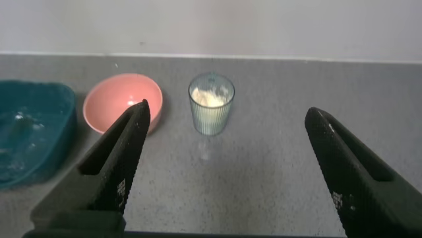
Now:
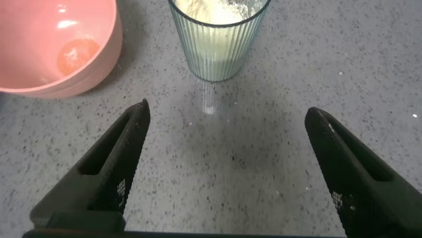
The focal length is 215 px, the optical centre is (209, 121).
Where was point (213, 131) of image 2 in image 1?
[208, 162]
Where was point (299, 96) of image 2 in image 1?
[257, 144]
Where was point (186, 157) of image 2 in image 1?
[192, 176]
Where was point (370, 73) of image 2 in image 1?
[297, 132]
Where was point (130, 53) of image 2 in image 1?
[161, 119]
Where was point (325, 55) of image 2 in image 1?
[271, 122]
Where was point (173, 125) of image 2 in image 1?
[185, 158]
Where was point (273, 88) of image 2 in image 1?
[242, 140]
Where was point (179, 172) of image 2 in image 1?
[188, 184]
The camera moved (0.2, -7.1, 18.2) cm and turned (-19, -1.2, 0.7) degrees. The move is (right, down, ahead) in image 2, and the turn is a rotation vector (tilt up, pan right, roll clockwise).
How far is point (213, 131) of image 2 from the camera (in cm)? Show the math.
Same point in image 1: (208, 162)
Lens distortion: small
With the camera's turn undone = (208, 162) rotated by (19, 1.2, -0.7) degrees = (213, 90)
Shift in y = 90 - 131 = -41 px
Pixels from centre = 90 - 121 = -31 px
Depth = (focal length * move down - pixels from centre * move ahead) / shift = (215 * (-7.1) - (-31) * 18.2) / (-41) = (-1526.5 - (-564.2)) / (-41) = -962.3 / (-41) = 23.5 cm
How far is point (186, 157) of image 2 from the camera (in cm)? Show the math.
Same point in image 1: (192, 176)
Lens distortion: small
With the camera's turn undone = (192, 176) rotated by (19, 1.2, -0.7) degrees = (197, 104)
Shift in y = 104 - 157 = -53 px
Pixels from centre = 104 - 121 = -17 px
Depth = (focal length * move down - pixels from centre * move ahead) / shift = (215 * (-7.1) - (-17) * 18.2) / (-53) = (-1526.5 - (-309.4)) / (-53) = -1217.1 / (-53) = 23.0 cm
